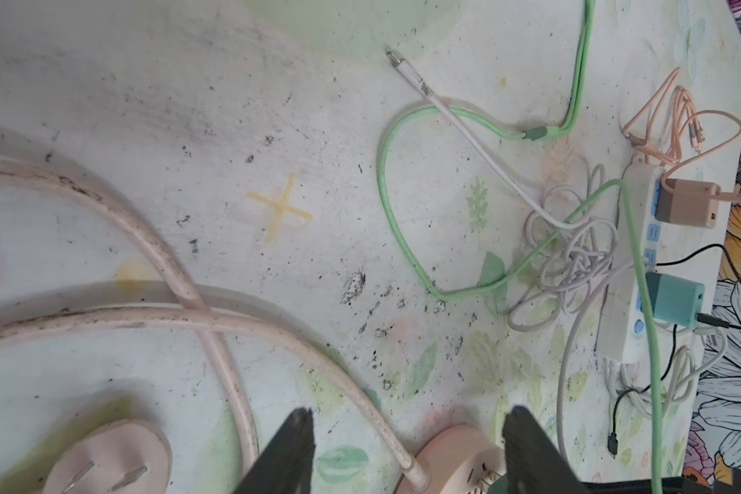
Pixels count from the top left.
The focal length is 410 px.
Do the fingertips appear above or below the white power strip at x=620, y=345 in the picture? Below.
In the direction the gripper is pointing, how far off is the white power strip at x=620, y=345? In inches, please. 9.4 in.
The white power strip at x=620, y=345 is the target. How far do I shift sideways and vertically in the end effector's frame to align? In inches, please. 8.4 in to the right, 8.4 in down.
